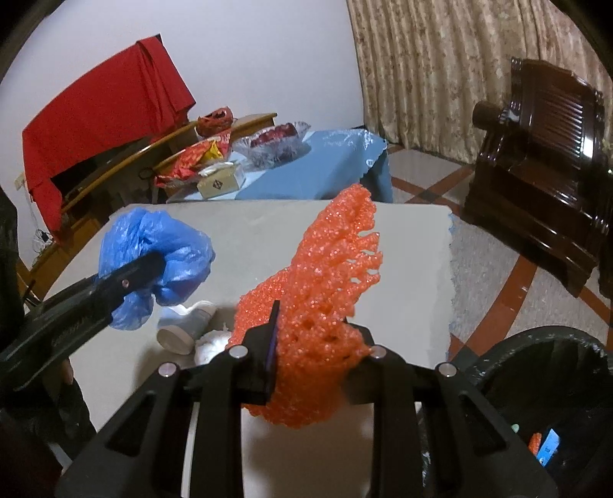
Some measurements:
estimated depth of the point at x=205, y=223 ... 50 centimeters.
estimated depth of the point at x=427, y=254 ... 30 centimeters.
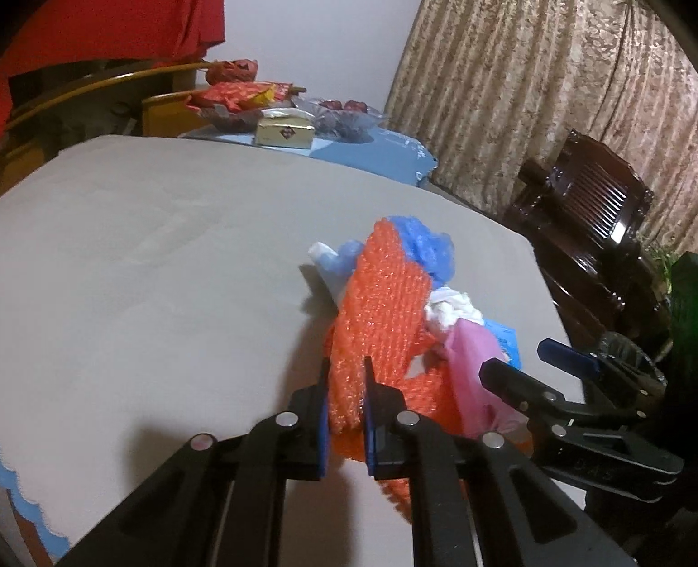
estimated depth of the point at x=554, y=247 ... 98 centimeters.
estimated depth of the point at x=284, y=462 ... 6 centimeters.
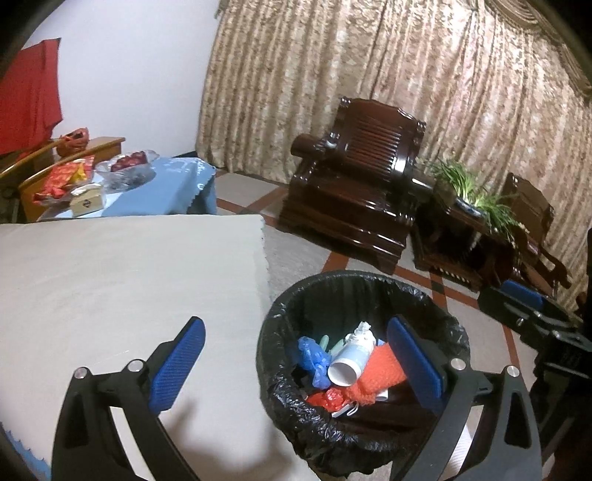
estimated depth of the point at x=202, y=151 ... 226 centimeters.
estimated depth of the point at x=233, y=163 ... 221 centimeters.
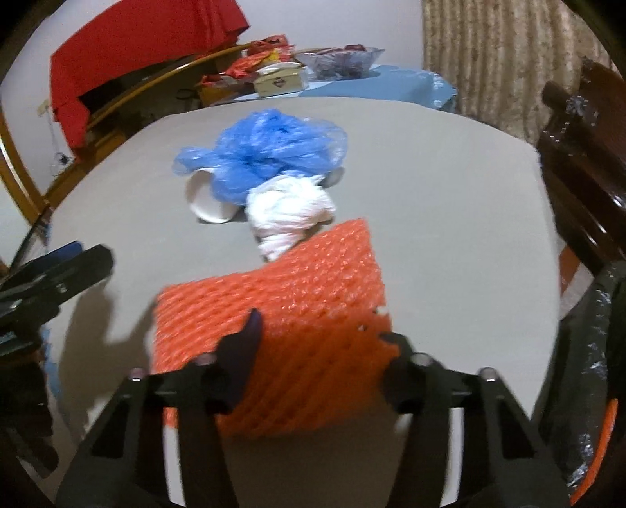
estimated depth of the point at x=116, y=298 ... 16 centimeters.
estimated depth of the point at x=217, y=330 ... 11 centimeters.
